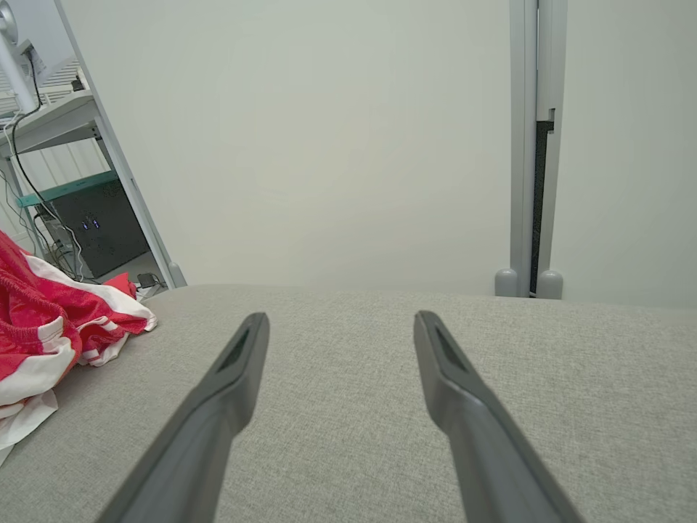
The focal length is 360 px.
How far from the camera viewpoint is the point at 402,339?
31.5 centimetres

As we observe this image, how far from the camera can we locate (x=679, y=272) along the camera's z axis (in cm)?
54.2

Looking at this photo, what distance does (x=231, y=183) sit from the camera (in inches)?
33.33

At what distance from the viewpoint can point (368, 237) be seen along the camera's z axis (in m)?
0.755

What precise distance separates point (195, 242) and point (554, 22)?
0.918 m

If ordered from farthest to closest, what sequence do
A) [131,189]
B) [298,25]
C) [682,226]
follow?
[131,189], [298,25], [682,226]

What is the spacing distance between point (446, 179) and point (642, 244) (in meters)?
0.310

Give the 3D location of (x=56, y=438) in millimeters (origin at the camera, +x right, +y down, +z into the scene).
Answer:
(-242, 147, 280)

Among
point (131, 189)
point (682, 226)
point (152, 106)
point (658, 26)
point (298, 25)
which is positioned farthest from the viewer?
point (131, 189)

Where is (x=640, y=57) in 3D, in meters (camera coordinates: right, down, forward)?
(0.376, -0.263, 0.458)

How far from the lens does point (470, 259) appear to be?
2.235ft

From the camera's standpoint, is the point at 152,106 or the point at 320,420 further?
the point at 152,106

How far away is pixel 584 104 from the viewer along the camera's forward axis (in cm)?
50.7

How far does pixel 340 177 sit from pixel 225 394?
2.207ft

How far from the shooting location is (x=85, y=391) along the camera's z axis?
33.1cm

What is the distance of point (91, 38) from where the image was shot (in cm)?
82.1

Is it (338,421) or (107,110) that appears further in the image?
(107,110)

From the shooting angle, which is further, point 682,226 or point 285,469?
point 682,226

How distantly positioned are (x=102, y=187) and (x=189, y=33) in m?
1.243

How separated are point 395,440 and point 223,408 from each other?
17.0 cm

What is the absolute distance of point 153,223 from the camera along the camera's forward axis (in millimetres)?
1039

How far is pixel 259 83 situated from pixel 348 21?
215 millimetres

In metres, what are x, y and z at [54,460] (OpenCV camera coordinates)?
(-0.224, 0.152, 0.257)
